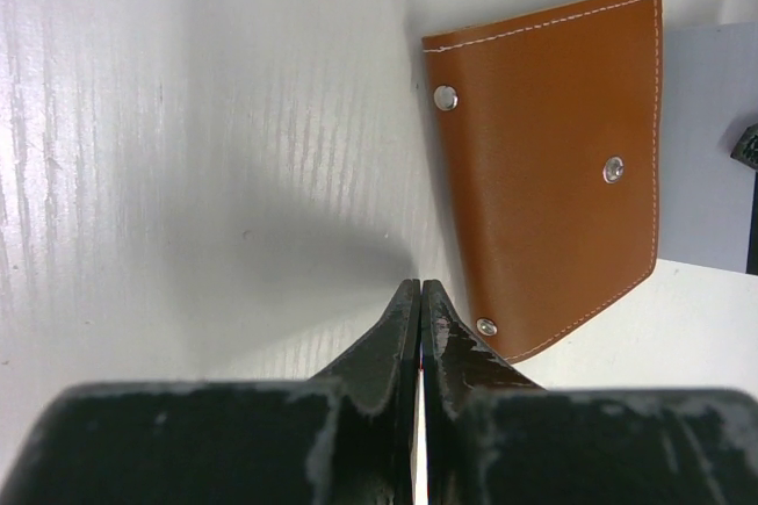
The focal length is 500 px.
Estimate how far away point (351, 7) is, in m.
0.124
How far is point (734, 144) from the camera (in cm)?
16.7
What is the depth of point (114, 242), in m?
0.114
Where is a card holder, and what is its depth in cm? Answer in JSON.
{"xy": [544, 76], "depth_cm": 14.0}
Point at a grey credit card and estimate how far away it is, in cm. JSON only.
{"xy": [750, 72], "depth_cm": 15.8}
